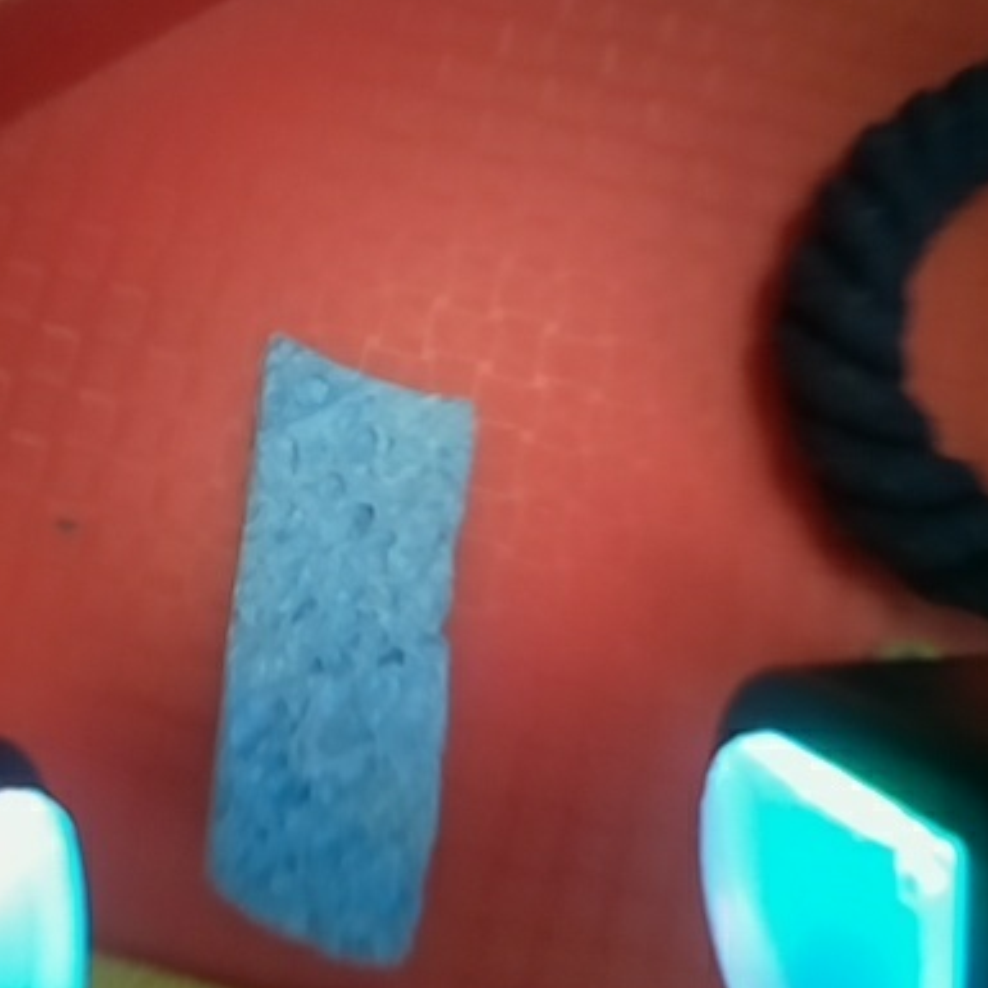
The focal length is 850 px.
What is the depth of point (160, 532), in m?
0.119
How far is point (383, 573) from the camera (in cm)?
10.3
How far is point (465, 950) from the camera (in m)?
0.113
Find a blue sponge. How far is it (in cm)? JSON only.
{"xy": [334, 658], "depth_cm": 10.2}
